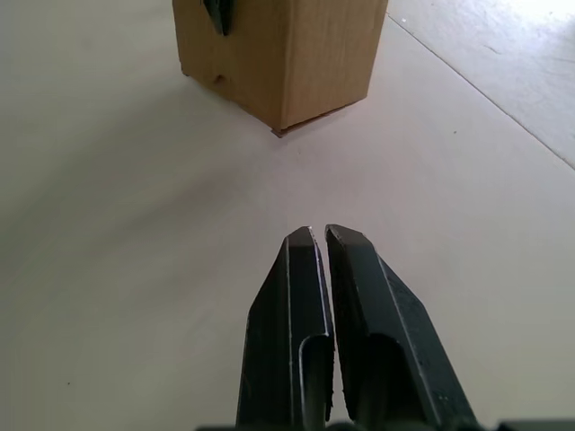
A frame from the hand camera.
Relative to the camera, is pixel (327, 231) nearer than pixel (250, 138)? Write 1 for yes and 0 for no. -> 1
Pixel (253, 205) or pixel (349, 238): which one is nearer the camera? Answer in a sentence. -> Pixel (349, 238) is closer.
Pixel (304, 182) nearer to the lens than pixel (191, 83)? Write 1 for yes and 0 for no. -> 1
